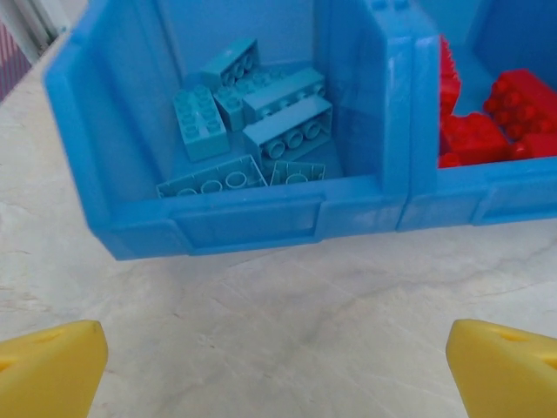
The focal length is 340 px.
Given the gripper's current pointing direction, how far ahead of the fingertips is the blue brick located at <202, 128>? 184 millimetres ahead.
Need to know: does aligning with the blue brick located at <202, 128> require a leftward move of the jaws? yep
